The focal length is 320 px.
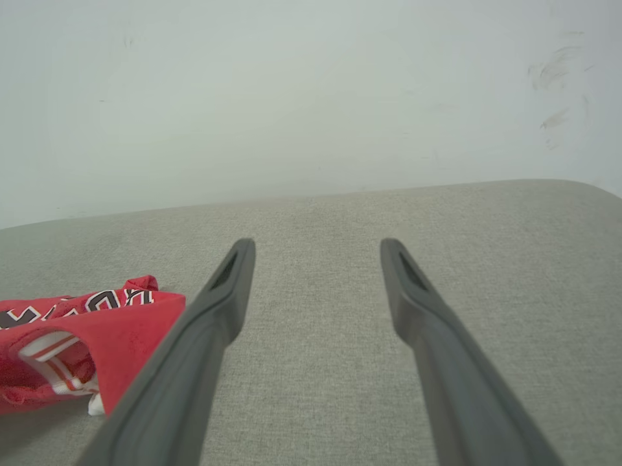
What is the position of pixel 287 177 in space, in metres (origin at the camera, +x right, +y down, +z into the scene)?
(-0.050, -0.120, 0.676)

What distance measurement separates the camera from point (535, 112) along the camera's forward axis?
1.828ft

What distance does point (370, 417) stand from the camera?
20.6cm

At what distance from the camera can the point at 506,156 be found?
1.986ft

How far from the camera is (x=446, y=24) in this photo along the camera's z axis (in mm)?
499

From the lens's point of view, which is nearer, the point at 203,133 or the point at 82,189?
the point at 203,133

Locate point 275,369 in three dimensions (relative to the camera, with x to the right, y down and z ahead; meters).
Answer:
(-0.027, 0.104, 0.241)

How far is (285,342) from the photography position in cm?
25.9

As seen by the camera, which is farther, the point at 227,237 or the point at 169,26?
the point at 169,26

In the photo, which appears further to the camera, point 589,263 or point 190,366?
point 589,263

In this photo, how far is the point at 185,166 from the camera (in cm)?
68.7

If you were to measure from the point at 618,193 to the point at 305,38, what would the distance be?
70.0 centimetres

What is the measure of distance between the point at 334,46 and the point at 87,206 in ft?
2.275

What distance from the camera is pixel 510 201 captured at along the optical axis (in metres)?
0.396

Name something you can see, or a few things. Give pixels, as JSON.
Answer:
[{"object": "garment", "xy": [29, 349]}]

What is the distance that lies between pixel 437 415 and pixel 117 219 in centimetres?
57.5

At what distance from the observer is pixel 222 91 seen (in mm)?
591

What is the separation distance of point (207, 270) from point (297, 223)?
126 millimetres
